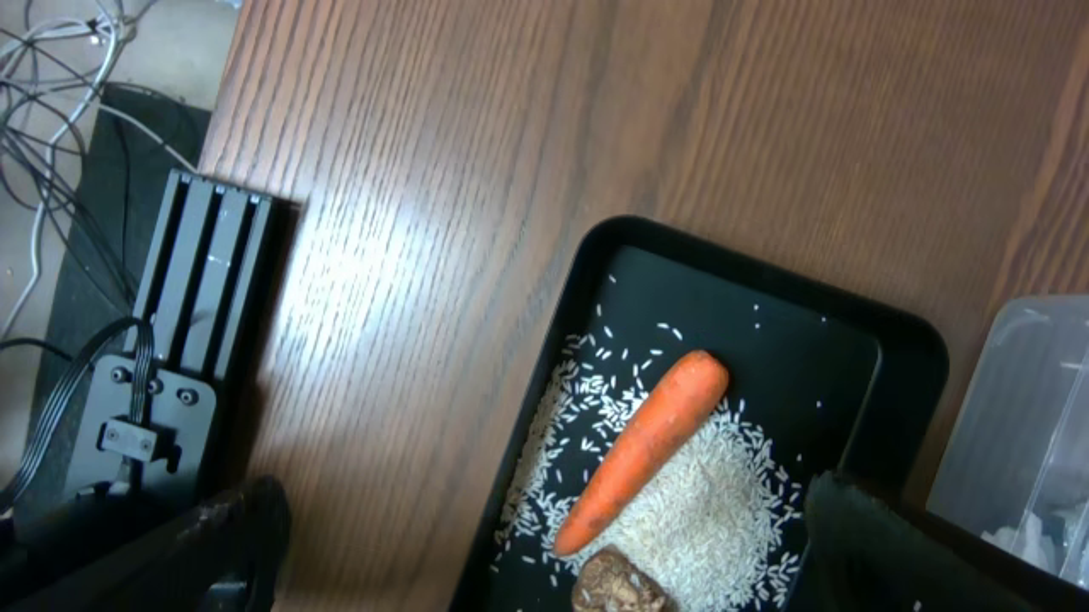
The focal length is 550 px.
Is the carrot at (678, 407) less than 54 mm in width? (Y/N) Y.
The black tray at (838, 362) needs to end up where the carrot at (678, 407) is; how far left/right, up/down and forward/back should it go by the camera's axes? Left: 92 mm, then down: 20 mm, then back: 21 mm.
